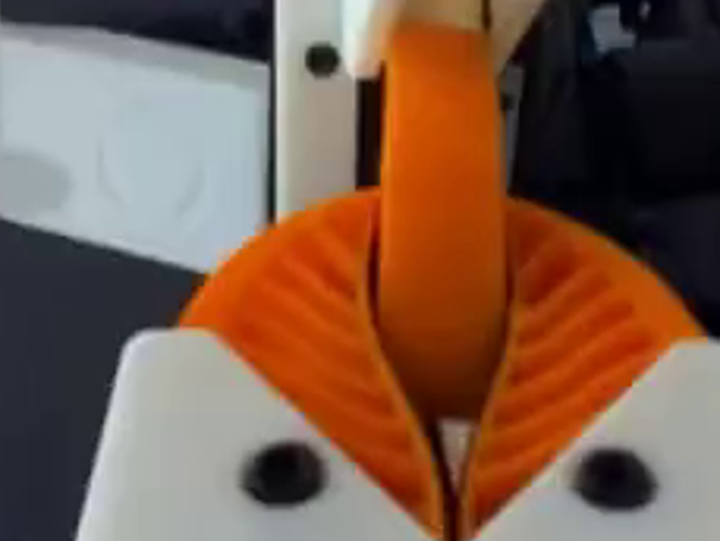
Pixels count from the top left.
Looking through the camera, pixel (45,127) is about 31.4 centimeters away.
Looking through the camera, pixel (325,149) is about 26.7 centimeters away.
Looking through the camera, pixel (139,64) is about 29.6 centimeters away.
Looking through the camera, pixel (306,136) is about 26.8 centimeters away.
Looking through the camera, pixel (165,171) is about 30.2 centimeters away.
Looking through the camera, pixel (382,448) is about 15.5 centimeters away.
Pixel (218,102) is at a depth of 28.9 centimeters.
